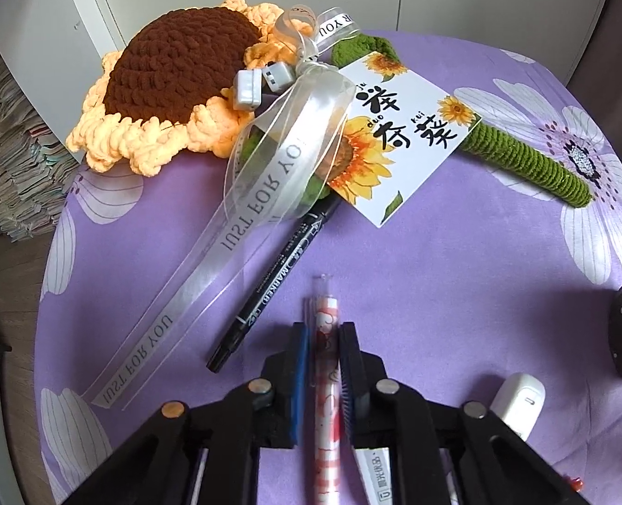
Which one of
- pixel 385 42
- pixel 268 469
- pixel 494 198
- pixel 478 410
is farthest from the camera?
pixel 385 42

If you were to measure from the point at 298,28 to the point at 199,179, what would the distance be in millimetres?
127

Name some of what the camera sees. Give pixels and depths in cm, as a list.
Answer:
- flowered purple tablecloth [465,273]: 13.2 cm
- white correction tape [518,400]: 8.6 cm
- black marker [275,282]: 13.1 cm
- white eraser [374,481]: 8.7 cm
- pink-and-white patterned pen [327,444]: 9.9 cm
- crochet sunflower [178,83]: 13.9 cm

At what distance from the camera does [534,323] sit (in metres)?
0.12

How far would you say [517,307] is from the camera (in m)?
0.12

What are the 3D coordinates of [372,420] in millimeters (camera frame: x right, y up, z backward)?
(16, -46, -66)

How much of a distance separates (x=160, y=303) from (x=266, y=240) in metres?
0.07

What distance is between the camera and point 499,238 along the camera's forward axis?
13.8 cm

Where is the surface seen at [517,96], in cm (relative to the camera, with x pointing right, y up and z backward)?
(20.3, 15.9, -19.7)

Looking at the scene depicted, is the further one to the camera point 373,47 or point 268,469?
point 373,47

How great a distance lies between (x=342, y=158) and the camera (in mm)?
134

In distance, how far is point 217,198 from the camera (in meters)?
0.16

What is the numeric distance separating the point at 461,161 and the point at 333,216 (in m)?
0.10

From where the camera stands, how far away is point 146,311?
13.6 cm

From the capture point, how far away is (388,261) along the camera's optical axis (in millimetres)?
138

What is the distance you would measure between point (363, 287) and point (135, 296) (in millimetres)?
128

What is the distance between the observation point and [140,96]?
5.46 inches

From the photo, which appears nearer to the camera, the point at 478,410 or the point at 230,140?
the point at 478,410
